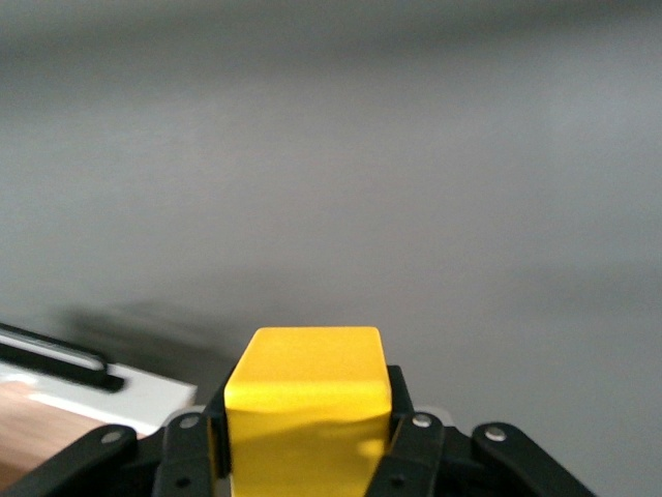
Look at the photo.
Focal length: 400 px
Can you tell how far the spot at pixel (419, 322) is from the camera, in centimetres?
=> 53.2 centimetres
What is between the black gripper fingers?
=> A yellow block
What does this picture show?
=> It shows a black gripper with a yellow block between its fingers against a plain grey background, with part of a white and wood-toned object at the left.
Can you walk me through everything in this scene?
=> A bright yellow block with a sloped face sits between the black fingers of a gripper, which are fitted with metal screws. Behind it is a plain grey surface with soft shadows. At the left edge, part of a white and wood-coloured object with a black piece on it is visible.
Next, the distance between the spot at pixel (444, 312) and the block at (307, 398). [centimetres]
=> 43.8 centimetres
Between the spot at pixel (444, 312) and the block at (307, 398), which is further from where the shot was taken?
=> the spot at pixel (444, 312)
Say how far the spot at pixel (217, 22) is from the spot at pixel (114, 410). [centimetres]
=> 45.0 centimetres
